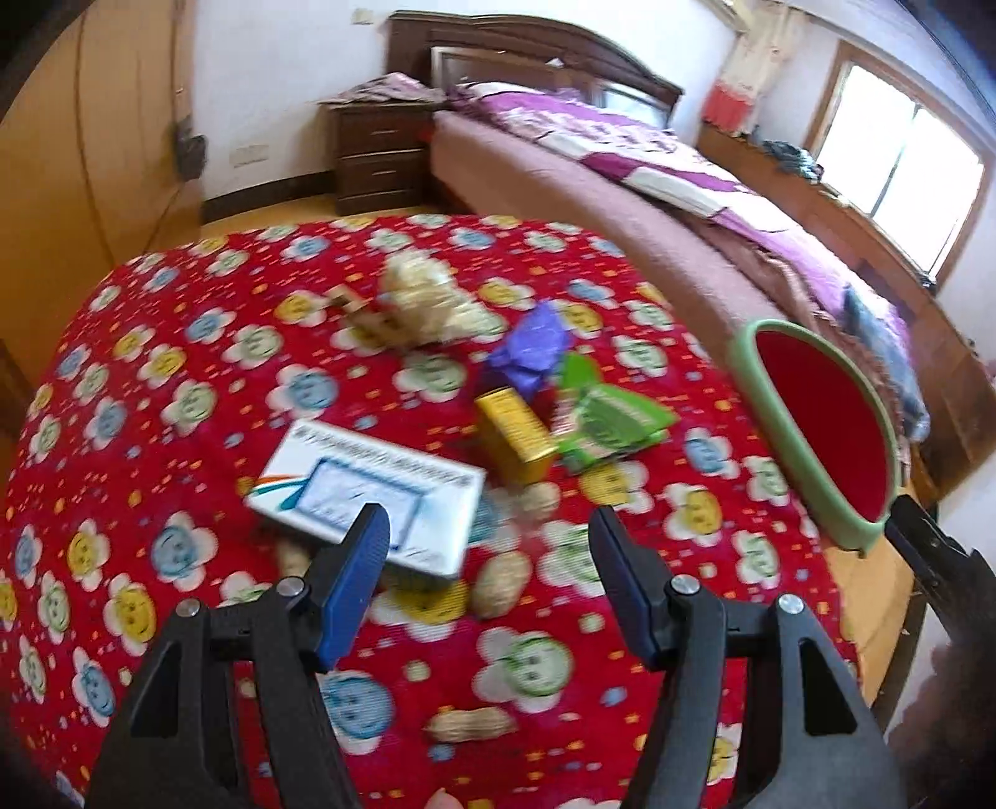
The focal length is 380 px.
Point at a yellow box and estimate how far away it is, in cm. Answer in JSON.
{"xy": [520, 447], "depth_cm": 15.9}
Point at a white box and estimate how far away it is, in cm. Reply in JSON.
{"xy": [323, 473], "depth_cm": 14.3}
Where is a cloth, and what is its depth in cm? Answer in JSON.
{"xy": [181, 374], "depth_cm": 17.9}
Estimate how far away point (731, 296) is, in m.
0.624
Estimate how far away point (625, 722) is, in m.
0.113
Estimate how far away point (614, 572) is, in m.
0.088
